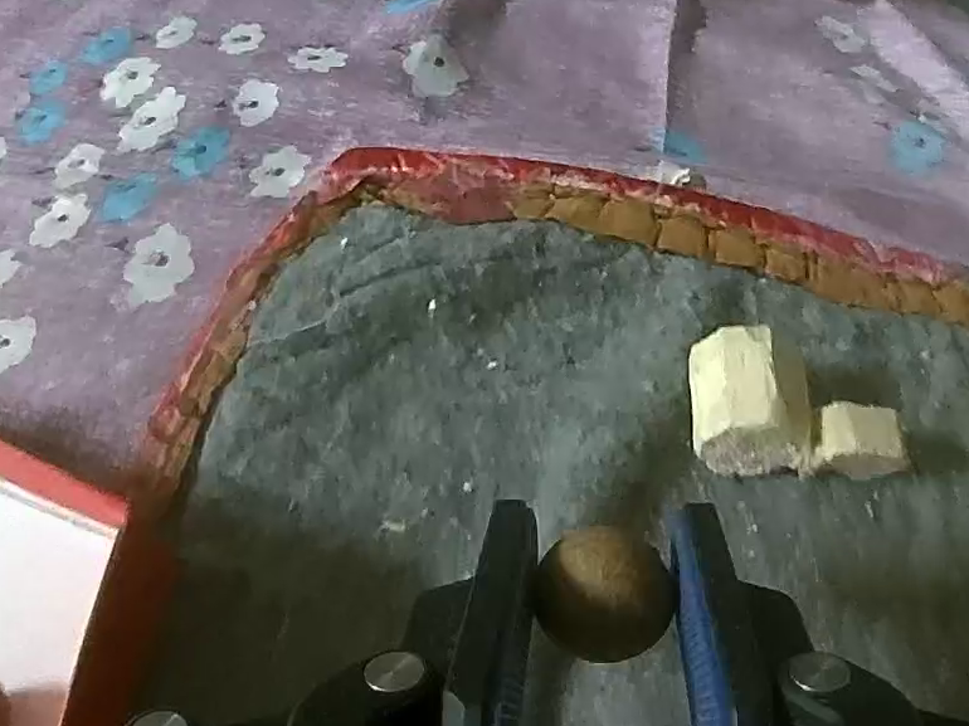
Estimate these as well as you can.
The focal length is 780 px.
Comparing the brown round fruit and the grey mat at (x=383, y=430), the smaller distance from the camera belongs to the brown round fruit.
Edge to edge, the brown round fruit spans 2 cm.
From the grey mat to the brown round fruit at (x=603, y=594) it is 8 cm.
